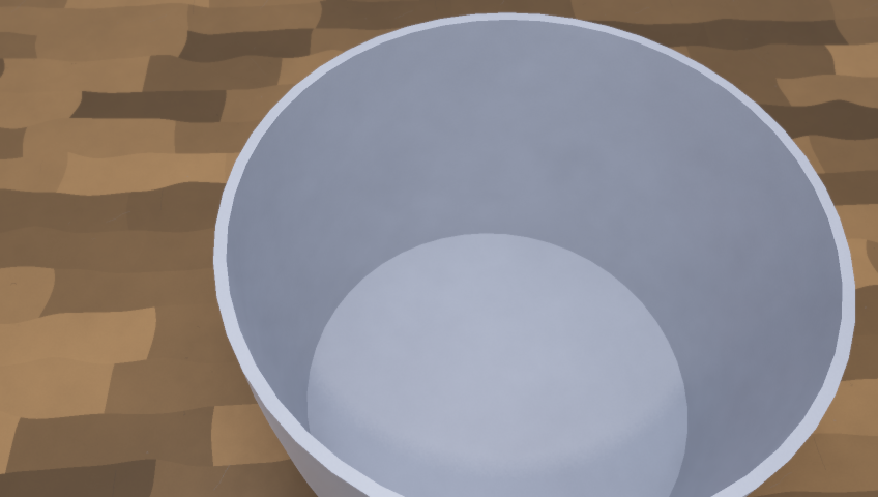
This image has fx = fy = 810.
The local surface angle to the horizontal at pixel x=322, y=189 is 85 degrees.
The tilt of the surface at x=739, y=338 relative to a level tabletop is 84 degrees.
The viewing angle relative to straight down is 34 degrees.
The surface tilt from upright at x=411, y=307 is 90 degrees.
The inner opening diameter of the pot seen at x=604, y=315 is 9 inches.
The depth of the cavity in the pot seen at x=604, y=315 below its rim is 6 inches.
